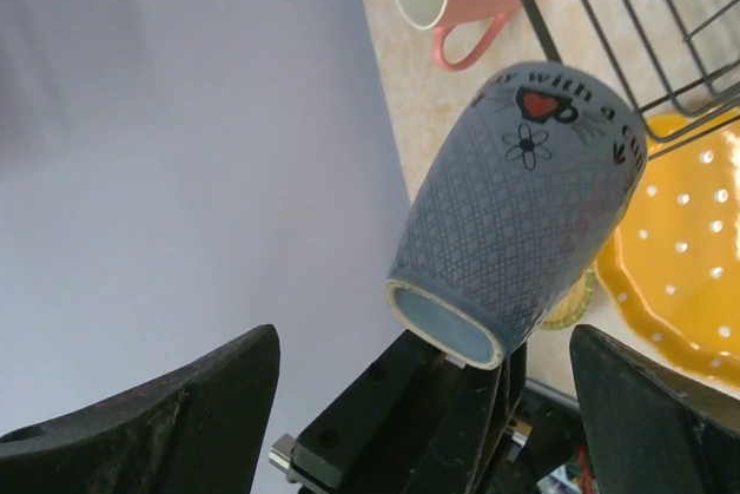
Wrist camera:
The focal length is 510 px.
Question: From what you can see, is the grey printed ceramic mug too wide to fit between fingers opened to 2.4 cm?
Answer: Yes.

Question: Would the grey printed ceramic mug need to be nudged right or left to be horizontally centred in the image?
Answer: left

